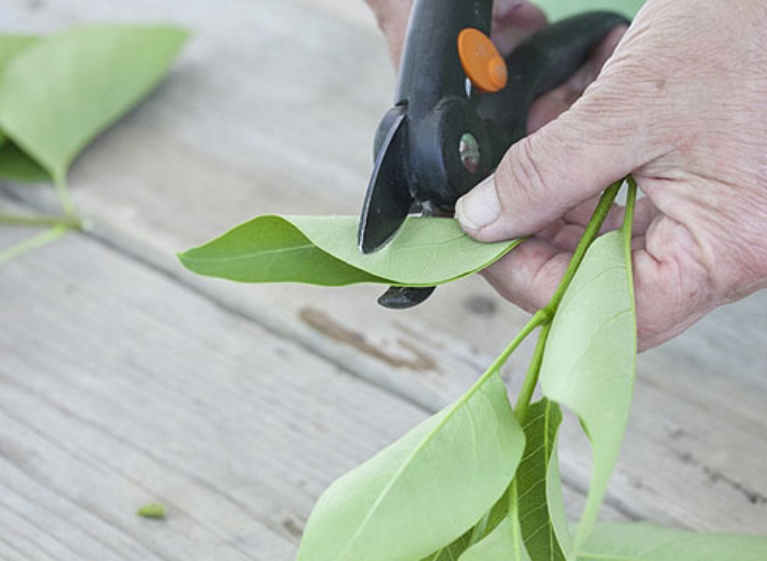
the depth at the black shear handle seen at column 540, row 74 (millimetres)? 599
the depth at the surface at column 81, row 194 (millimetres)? 709
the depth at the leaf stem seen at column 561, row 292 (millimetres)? 480
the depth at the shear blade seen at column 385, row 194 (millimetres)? 493
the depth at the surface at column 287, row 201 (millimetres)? 704
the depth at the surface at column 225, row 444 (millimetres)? 570
